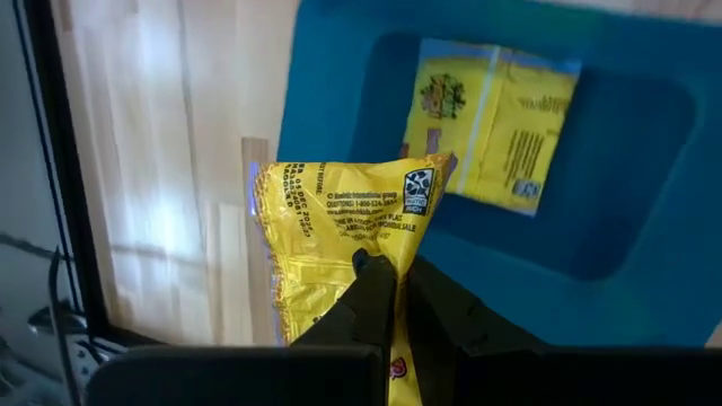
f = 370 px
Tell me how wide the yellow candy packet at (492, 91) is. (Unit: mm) 76
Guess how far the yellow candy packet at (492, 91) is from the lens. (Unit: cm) 18.3
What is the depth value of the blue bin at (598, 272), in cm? 19.6
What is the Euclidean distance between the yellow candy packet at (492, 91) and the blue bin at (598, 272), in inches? 4.4
